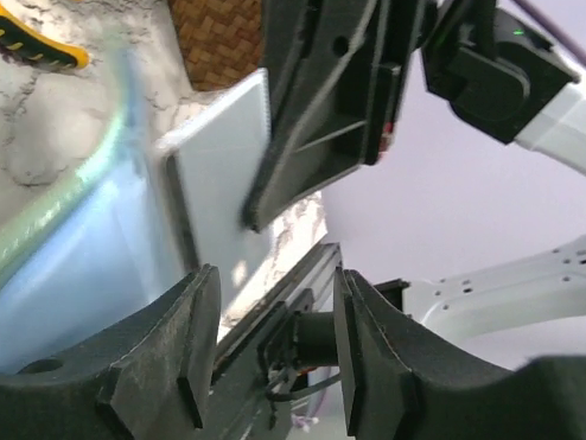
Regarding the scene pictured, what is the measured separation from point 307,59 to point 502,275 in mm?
342

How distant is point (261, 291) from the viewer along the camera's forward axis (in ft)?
1.595

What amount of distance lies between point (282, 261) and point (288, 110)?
15.04 inches

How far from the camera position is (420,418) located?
0.057m

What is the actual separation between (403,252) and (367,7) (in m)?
0.656

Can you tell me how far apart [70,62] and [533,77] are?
0.261 meters

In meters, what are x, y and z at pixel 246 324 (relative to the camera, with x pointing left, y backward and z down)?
(0.044, -0.441, 0.099)

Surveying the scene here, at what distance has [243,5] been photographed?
34.5cm

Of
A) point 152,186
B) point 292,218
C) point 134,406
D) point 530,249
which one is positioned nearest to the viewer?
point 134,406

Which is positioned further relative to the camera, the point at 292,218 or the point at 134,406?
the point at 292,218

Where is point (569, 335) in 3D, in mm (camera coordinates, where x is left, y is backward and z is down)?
(-457, -755, 190)

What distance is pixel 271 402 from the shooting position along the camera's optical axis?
1.526 ft

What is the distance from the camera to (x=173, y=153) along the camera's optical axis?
0.448ft

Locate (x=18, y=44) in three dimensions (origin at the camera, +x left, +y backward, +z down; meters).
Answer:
(0.123, -0.208, -0.079)

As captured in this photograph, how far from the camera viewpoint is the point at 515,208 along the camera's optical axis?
742mm

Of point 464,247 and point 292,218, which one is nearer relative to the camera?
point 292,218

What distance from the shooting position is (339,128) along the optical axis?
0.214 m

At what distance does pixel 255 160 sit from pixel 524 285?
13.58 inches

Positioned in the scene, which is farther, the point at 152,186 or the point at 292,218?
the point at 292,218

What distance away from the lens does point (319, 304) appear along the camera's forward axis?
0.685m

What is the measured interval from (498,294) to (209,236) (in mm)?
355

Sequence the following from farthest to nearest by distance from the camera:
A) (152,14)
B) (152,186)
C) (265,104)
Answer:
(152,14) → (265,104) → (152,186)

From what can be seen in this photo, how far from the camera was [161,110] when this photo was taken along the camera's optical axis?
33.8 centimetres
